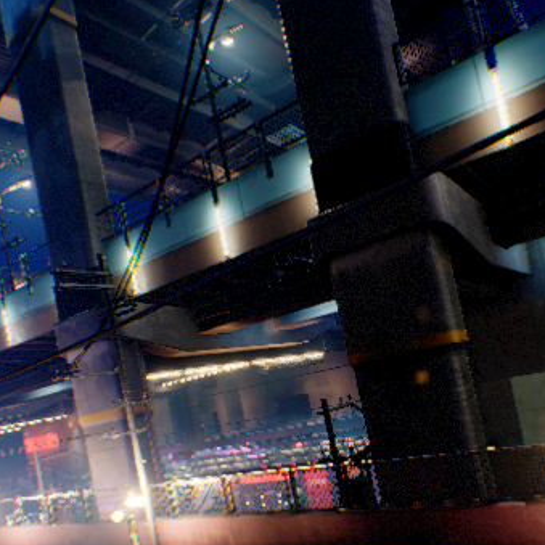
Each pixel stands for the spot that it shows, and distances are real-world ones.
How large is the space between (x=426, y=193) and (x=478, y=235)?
2.98m

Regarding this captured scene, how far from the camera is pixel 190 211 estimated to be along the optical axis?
791 inches

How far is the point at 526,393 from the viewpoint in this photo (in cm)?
1980

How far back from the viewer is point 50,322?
84.8 ft

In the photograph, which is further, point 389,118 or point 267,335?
point 267,335

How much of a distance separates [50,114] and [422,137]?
1684 cm

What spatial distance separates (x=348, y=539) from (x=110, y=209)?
16269mm

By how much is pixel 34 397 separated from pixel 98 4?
29930mm

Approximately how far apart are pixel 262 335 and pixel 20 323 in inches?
461

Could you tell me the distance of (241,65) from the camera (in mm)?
33990

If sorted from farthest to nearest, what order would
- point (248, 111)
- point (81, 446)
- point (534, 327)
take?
1. point (81, 446)
2. point (248, 111)
3. point (534, 327)

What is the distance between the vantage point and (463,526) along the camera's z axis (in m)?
10.5

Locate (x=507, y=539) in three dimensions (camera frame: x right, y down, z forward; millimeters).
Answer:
(5099, 5813, 9837)

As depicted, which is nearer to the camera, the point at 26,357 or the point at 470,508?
the point at 470,508

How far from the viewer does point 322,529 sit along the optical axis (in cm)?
1293

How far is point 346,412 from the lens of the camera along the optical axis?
61920 millimetres

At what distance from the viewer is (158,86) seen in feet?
122

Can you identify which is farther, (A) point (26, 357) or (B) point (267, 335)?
(A) point (26, 357)

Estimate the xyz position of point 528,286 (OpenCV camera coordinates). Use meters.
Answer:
(10.66, 0.58, 20.19)

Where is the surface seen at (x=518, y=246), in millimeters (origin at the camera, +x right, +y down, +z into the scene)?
(9673, -1013, 19304)

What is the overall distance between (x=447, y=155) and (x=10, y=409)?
4725 cm

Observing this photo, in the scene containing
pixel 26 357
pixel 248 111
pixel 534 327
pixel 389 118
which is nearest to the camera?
pixel 389 118

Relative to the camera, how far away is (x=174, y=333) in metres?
23.5
